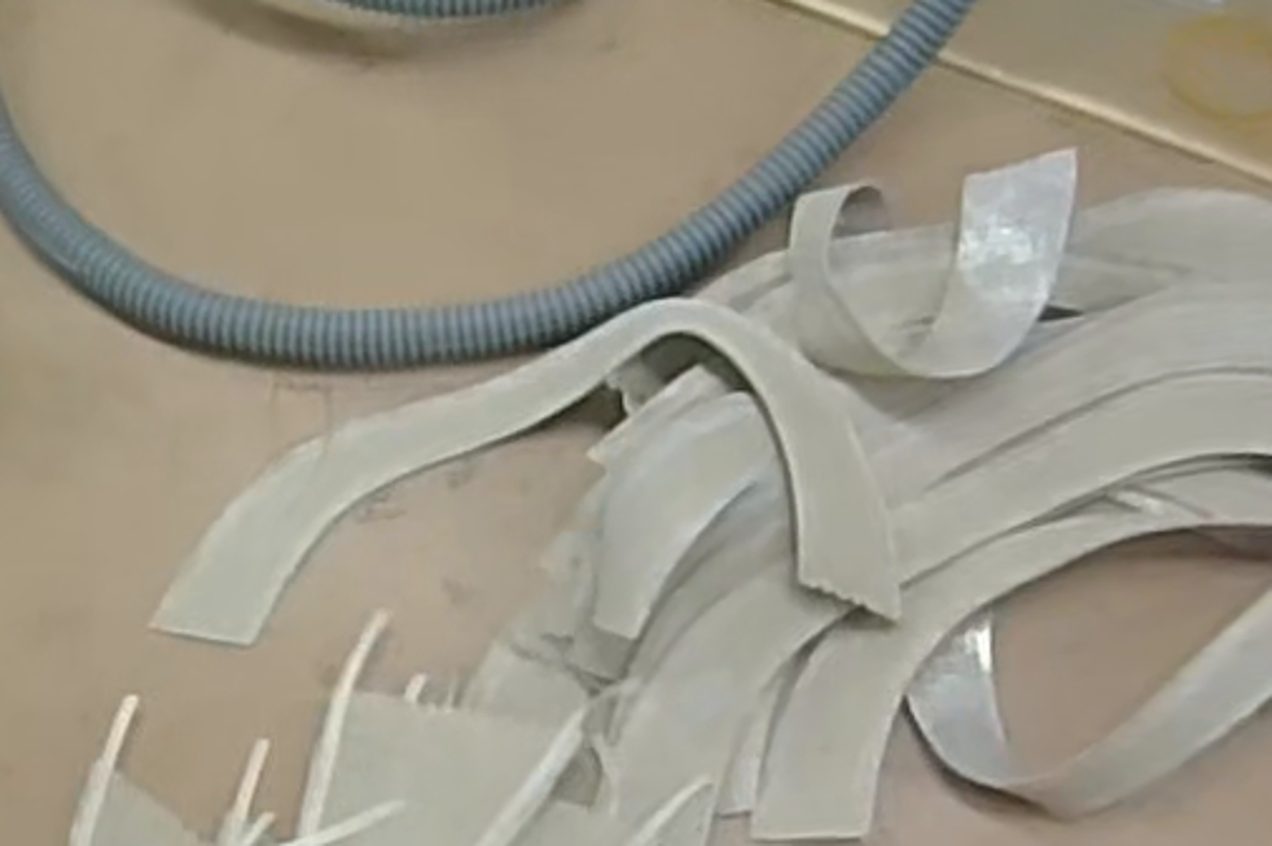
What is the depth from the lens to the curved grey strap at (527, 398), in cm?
44.3
